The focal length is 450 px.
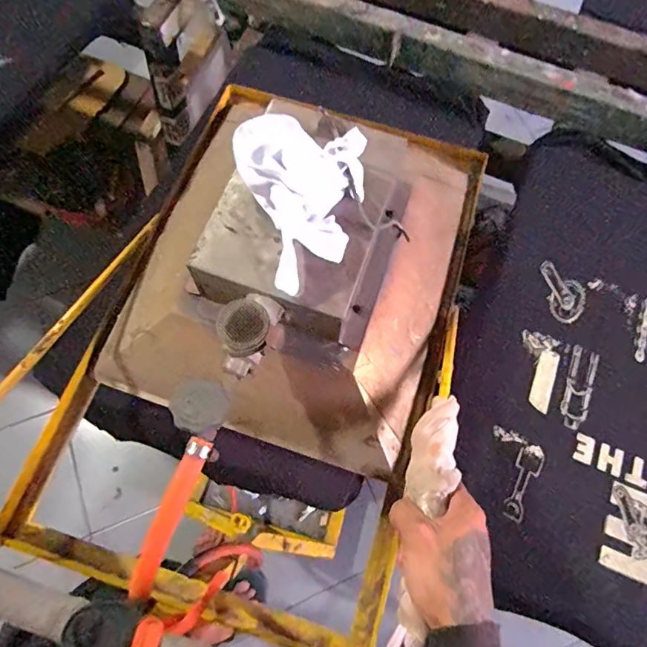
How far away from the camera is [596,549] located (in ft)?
1.645

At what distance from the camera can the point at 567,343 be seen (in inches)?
22.71

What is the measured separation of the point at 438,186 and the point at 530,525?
1.341ft

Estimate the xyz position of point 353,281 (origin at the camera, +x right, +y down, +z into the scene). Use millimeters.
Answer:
(27, -37, 395)

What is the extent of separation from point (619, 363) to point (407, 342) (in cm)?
29.7

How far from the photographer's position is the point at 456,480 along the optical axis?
381mm

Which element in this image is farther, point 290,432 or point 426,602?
point 290,432

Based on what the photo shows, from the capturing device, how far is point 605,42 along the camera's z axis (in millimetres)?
689

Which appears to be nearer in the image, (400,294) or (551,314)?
(400,294)

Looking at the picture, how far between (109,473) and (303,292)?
114.0cm

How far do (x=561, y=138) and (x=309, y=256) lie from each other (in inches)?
21.51

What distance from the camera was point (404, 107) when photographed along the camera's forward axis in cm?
74.5

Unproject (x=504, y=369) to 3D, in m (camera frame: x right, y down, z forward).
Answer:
(0.227, 0.058, 0.563)

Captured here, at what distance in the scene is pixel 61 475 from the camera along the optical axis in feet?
3.924

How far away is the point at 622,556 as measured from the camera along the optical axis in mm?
497

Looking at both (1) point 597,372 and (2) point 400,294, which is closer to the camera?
(2) point 400,294

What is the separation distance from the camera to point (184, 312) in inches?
18.56

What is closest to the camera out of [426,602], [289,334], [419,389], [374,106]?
[426,602]

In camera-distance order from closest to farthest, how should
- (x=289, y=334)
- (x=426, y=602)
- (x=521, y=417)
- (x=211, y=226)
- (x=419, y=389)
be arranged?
(x=426, y=602)
(x=211, y=226)
(x=289, y=334)
(x=419, y=389)
(x=521, y=417)

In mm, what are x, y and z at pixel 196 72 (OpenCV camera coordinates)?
(-291, -575, 1025)

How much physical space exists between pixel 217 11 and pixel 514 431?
0.825 meters

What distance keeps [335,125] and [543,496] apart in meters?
0.469

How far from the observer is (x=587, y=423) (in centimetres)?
54.5
